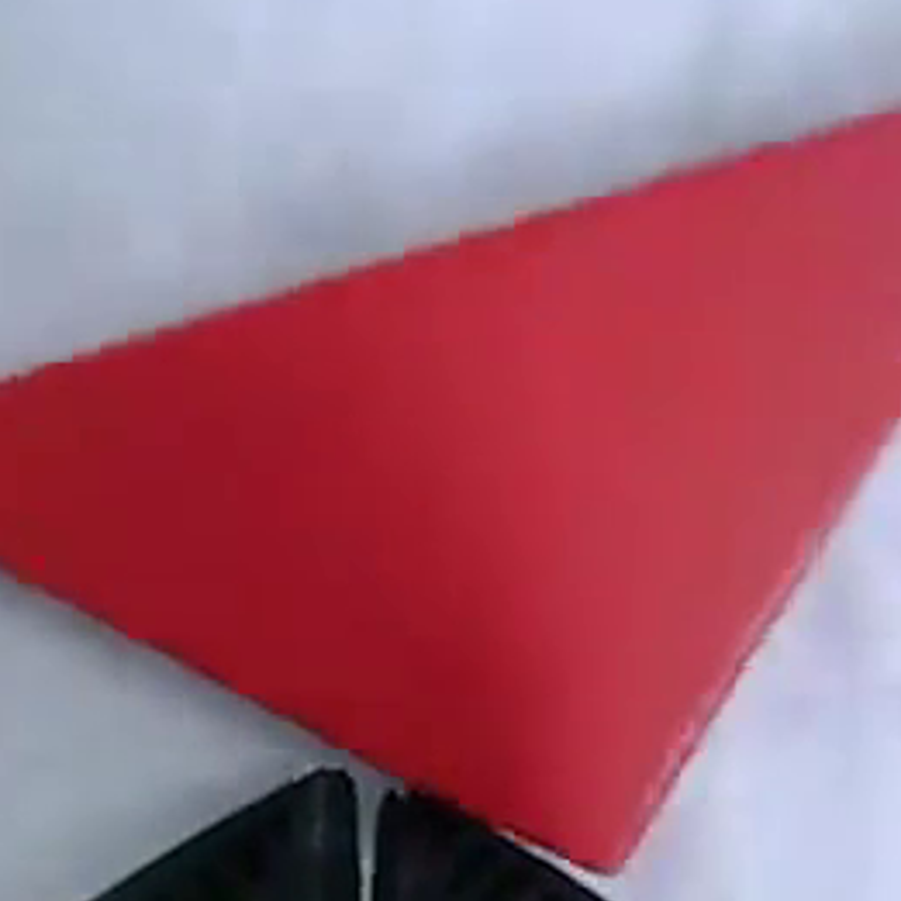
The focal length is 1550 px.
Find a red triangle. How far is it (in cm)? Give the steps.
Position in the image: (478, 498)
Edge pixels: (466, 241), (643, 822)
Size in pixels = √((643 − 466)² + (822 − 241)²) = 607 px
Real size ≈ 4.8 cm
Depth = focal length × real size ÷ size in pixels = 1550 × 4.8 ÷ 607 = 12.3 cm
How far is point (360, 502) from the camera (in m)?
0.122
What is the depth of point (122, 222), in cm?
12.2
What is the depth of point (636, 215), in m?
0.117
